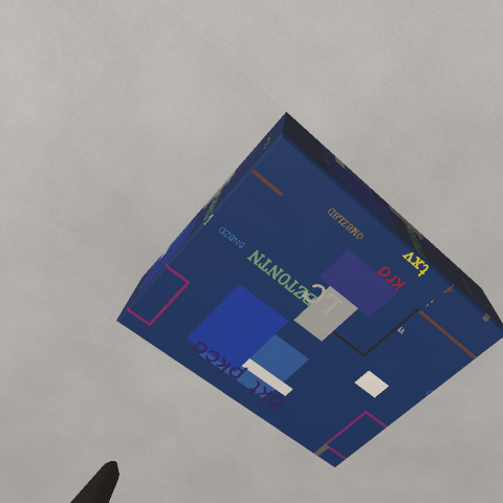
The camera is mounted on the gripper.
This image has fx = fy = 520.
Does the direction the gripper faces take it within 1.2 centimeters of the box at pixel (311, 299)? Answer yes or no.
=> No.
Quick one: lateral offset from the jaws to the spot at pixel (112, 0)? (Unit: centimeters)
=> Left 5.8 centimeters.
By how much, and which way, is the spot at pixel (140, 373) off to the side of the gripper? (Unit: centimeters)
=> Left 6.8 centimeters.
